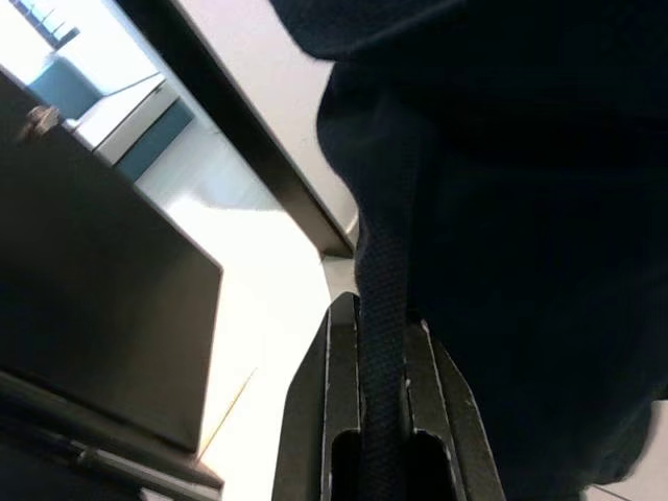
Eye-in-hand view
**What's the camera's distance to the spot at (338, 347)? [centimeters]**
roughly 7.8 cm

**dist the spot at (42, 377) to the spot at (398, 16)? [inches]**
roughly 39.4 in

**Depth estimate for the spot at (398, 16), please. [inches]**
roughly 2.9 in

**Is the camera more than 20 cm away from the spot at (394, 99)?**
no

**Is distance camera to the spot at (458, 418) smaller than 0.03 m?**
no

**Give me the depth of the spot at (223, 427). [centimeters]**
roughly 110.3 cm

